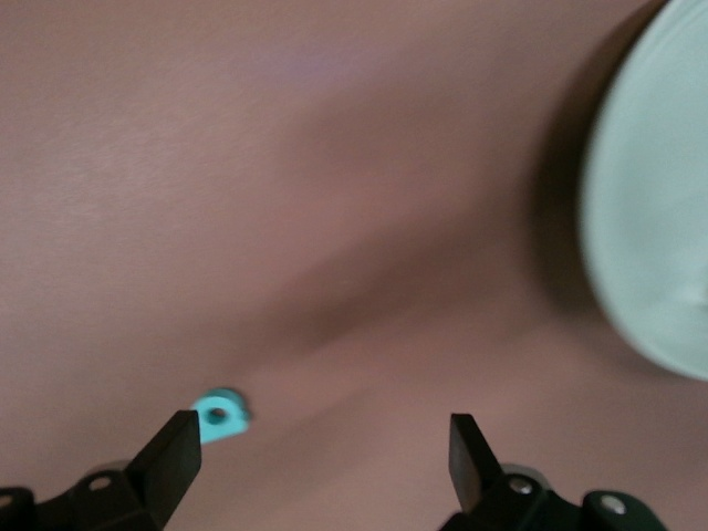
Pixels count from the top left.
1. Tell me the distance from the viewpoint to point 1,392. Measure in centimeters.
21 centimeters
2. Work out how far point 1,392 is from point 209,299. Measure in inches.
5 inches
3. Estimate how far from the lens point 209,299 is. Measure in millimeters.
203 millimeters
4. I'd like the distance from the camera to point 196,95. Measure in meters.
0.18 meters
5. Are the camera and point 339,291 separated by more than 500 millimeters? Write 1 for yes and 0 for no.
0
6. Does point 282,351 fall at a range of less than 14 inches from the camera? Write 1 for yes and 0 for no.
1
